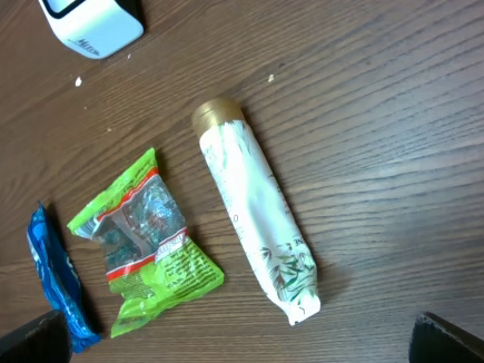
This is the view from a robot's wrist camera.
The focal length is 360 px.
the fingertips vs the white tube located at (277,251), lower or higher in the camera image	lower
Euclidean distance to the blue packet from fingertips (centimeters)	43.1
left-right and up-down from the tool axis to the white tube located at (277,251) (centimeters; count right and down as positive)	3.1, 9.3
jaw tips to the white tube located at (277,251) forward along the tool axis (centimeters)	18.3
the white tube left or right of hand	right
